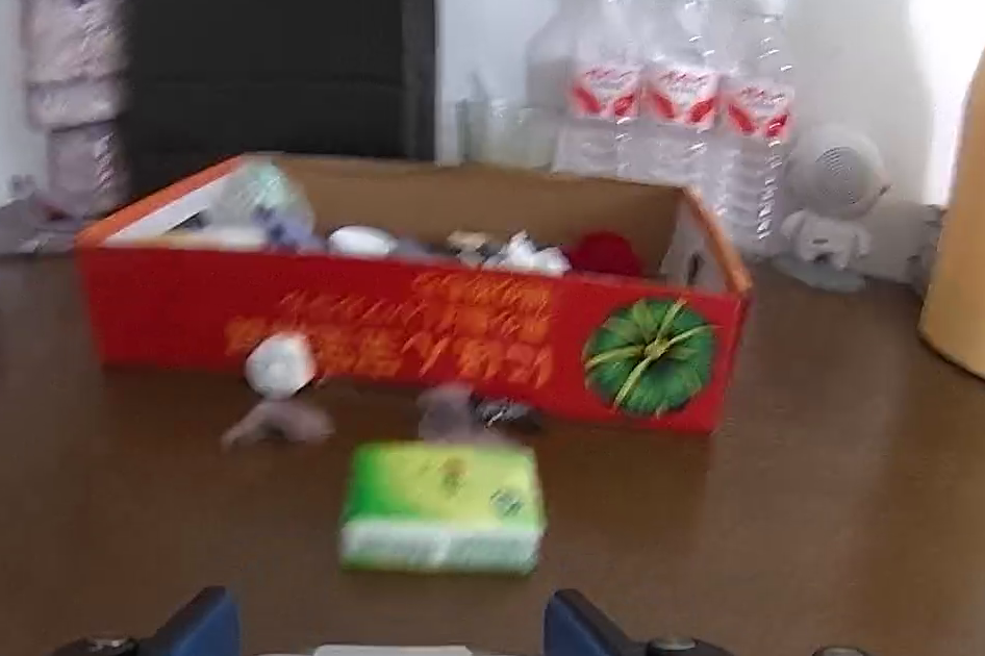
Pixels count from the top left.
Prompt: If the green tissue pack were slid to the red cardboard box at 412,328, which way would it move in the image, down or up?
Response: Up.

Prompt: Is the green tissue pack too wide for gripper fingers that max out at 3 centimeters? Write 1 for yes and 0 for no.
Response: 1

